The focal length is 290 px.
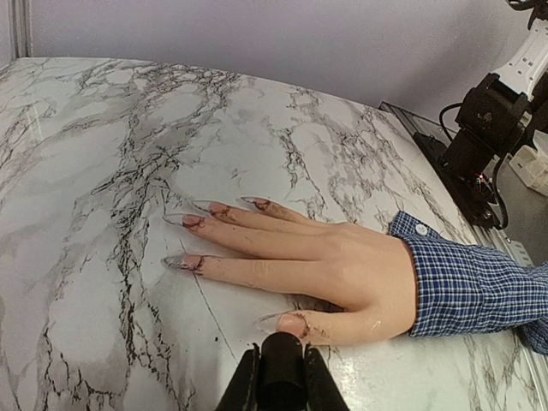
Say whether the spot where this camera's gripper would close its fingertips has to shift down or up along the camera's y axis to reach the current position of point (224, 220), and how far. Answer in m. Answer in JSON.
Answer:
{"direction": "up", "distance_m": 0.047}

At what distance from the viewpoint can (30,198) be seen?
0.526 ft

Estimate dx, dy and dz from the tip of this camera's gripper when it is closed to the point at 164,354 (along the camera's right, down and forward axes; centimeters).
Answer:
(-5.9, 1.9, 3.4)

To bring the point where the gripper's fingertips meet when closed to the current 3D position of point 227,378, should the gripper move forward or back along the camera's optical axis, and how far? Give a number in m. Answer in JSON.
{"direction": "forward", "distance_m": 0.035}

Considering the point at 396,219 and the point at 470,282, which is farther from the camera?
the point at 396,219

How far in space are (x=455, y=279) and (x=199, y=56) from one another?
1.560 feet

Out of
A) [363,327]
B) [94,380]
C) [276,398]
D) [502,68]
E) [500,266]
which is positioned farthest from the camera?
[502,68]

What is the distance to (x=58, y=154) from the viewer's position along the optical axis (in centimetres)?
19.7

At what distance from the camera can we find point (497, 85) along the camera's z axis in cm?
26.8

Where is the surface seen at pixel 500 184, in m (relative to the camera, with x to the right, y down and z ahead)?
(0.420, -0.051, 0.438)

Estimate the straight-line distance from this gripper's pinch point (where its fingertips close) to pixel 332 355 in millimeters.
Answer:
70

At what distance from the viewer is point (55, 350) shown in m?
0.11

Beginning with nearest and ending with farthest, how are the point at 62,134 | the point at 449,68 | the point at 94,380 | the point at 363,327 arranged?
the point at 94,380
the point at 363,327
the point at 62,134
the point at 449,68

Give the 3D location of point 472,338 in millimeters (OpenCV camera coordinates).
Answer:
(152, 100, 178)

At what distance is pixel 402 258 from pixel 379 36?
0.43 m

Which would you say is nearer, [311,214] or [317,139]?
[311,214]

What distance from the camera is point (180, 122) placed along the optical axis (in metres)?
0.27

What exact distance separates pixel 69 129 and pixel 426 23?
0.56 metres

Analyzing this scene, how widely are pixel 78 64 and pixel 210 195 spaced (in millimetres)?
353

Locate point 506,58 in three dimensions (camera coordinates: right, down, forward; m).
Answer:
(0.483, -0.325, 0.423)

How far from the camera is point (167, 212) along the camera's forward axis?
19.0cm

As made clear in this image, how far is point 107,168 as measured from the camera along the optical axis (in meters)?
0.20

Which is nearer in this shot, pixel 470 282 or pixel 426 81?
pixel 470 282

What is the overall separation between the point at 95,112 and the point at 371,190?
0.977 ft

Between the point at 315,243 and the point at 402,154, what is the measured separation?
10.13 inches

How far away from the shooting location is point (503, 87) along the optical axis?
26.4 cm

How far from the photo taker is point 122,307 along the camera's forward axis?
0.14 meters
